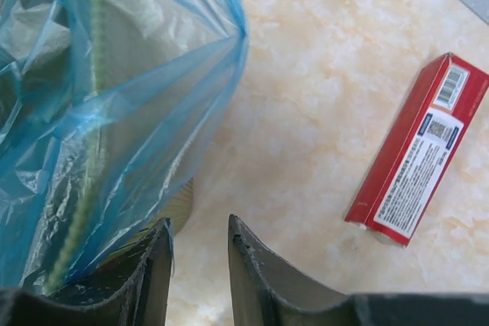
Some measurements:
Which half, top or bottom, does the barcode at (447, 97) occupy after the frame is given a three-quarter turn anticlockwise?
bottom
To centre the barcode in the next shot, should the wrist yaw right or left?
right
